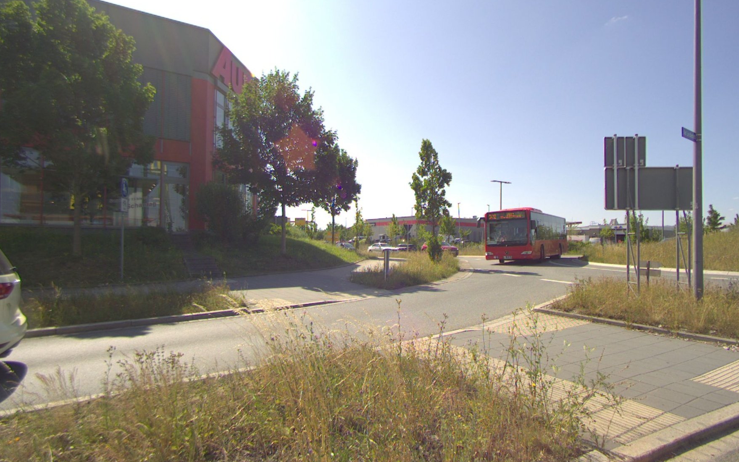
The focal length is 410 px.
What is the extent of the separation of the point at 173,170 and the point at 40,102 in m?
10.3

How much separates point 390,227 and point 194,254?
64.3 metres

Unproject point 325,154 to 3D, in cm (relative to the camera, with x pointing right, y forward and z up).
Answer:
(-190, 1791, 320)

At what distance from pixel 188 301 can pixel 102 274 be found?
6.69 metres

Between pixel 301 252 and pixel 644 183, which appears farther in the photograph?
pixel 301 252

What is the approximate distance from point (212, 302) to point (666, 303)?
8553 millimetres

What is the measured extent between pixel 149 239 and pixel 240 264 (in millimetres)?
4937

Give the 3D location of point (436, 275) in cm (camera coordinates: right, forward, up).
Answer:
(247, 1537, -158)

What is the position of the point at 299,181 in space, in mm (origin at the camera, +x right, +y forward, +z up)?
(-2839, 16737, 1923)

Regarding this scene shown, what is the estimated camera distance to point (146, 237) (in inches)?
706

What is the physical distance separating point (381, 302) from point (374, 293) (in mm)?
1805

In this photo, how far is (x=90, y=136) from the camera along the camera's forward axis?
43.4 feet

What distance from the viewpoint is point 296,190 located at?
683 inches

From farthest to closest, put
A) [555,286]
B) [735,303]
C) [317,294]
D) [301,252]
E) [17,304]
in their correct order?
[301,252]
[555,286]
[317,294]
[735,303]
[17,304]

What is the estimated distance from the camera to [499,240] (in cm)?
2264

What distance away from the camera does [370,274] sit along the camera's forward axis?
13319mm

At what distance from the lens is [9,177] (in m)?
22.5

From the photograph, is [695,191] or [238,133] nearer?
[695,191]

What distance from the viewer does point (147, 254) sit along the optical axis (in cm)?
1522

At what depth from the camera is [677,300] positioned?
7.01m

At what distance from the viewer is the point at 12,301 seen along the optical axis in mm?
4274

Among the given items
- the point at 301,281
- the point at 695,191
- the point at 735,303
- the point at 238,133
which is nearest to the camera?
the point at 735,303

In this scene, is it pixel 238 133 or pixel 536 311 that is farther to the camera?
pixel 238 133
